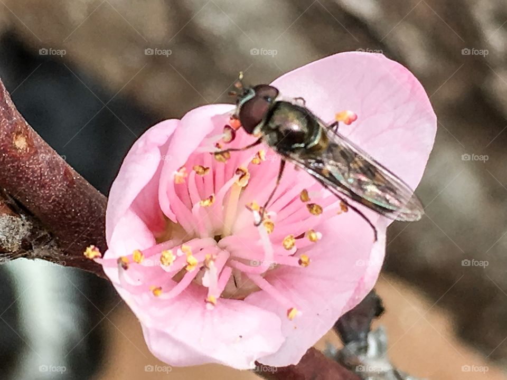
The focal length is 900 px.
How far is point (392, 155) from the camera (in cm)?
4.5
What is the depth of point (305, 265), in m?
0.045
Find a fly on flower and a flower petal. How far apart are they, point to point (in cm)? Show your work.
Fly on flower: at (322, 152), depth: about 4.4 cm
Flower petal: at (320, 285), depth: about 4.4 cm
Difference across the image: about 0.7 cm
Depth difference = 4.4 - 4.4 = 0.0 cm
Distance = sqrt(difference across the image^2 + depth difference^2) = sqrt(0.7^2 + 0.0^2) = 0.7 cm
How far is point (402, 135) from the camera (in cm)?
4.5
